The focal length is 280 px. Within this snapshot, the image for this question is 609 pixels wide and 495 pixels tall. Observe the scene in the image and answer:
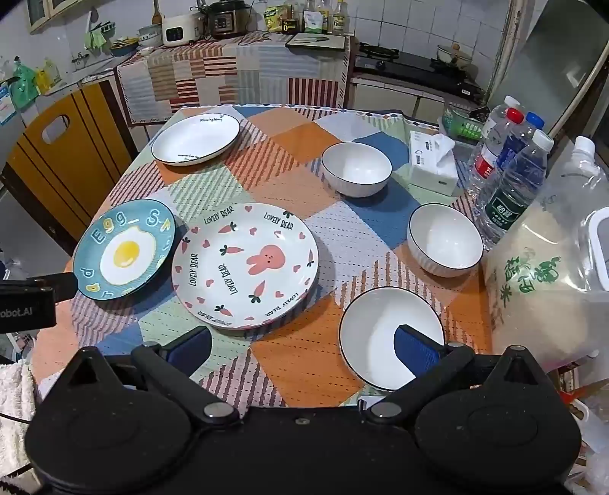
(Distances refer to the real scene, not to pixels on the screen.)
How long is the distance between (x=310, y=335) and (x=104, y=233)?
15.59 inches

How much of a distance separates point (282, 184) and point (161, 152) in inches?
11.52

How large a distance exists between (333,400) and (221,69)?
5.014 feet

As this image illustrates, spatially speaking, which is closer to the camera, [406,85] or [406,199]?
[406,199]

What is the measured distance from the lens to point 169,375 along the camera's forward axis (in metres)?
0.069

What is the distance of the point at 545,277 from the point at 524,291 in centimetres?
3.3

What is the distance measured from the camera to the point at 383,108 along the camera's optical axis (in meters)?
1.280

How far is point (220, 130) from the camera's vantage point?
1.917ft

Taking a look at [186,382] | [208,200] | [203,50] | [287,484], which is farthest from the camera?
[203,50]

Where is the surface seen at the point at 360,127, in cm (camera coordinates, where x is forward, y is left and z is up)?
(61.6, -13.7, 32.4)

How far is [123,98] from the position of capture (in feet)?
4.249

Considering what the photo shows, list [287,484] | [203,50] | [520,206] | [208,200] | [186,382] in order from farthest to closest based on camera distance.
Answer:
1. [203,50]
2. [208,200]
3. [520,206]
4. [186,382]
5. [287,484]

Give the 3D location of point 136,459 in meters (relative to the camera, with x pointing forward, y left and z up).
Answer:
(0.036, 0.031, -0.036)

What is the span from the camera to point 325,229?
0.440 metres

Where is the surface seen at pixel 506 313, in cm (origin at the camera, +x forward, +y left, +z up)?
(27.8, -24.7, -6.1)

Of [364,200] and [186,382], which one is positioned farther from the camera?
[364,200]

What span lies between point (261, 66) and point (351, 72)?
0.447 meters

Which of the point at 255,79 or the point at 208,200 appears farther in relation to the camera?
the point at 255,79

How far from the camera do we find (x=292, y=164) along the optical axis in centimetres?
53.0

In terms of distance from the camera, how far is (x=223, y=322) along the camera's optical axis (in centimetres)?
32.7

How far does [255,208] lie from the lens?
0.423m

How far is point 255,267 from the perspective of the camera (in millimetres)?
391

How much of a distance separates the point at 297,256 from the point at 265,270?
4.8 centimetres
